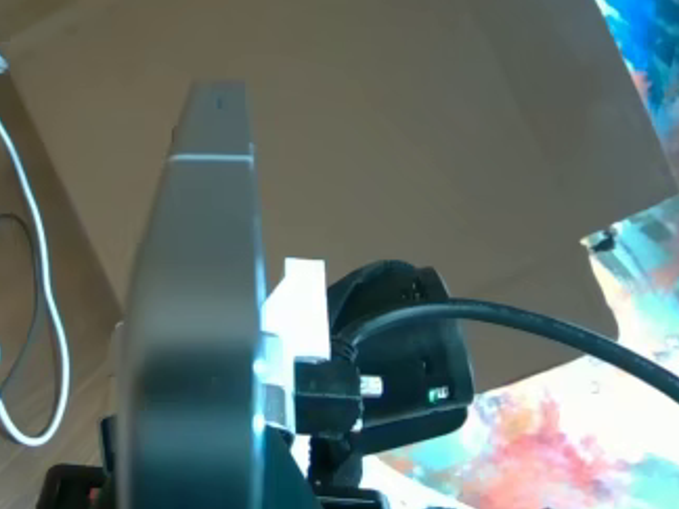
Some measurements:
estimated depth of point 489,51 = 93.5 cm
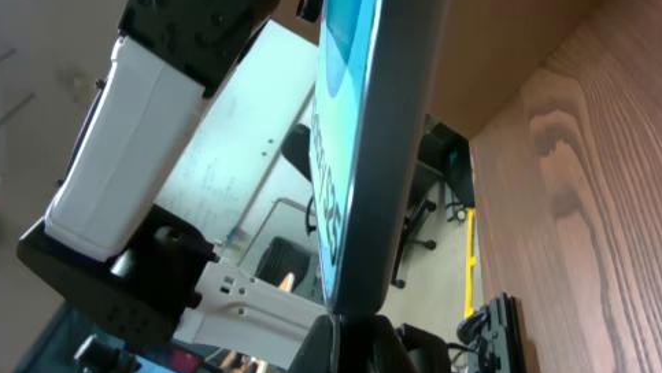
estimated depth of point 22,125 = 305.4 cm
